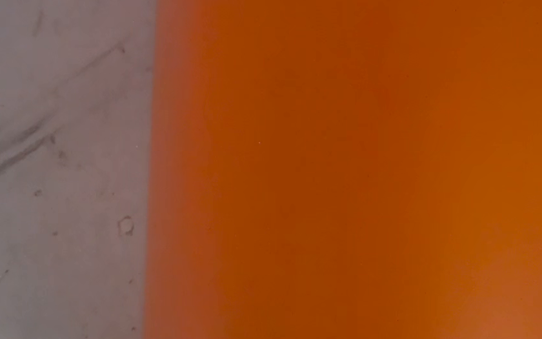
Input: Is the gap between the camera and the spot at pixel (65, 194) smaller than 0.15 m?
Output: yes
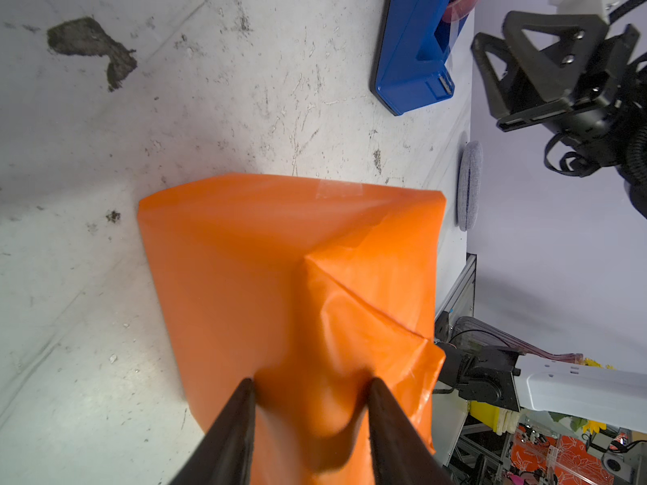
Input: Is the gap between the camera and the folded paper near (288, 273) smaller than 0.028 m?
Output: no
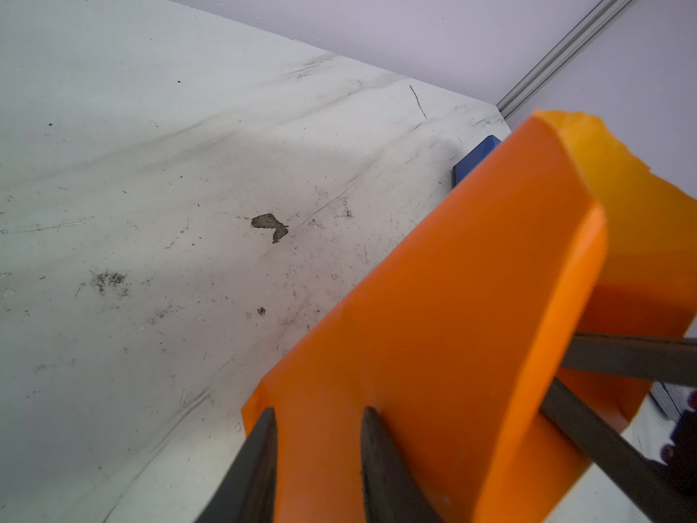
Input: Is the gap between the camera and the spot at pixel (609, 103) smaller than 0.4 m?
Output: no
